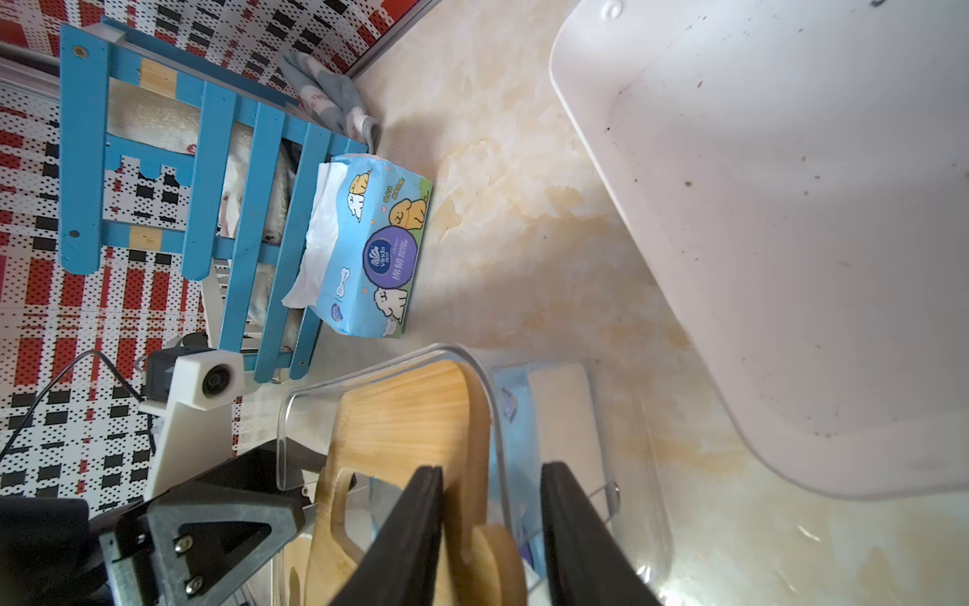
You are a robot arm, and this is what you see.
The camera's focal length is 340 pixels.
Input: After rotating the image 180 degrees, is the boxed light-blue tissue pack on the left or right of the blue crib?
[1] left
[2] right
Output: 1
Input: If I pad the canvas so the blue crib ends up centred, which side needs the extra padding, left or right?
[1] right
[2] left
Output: 2
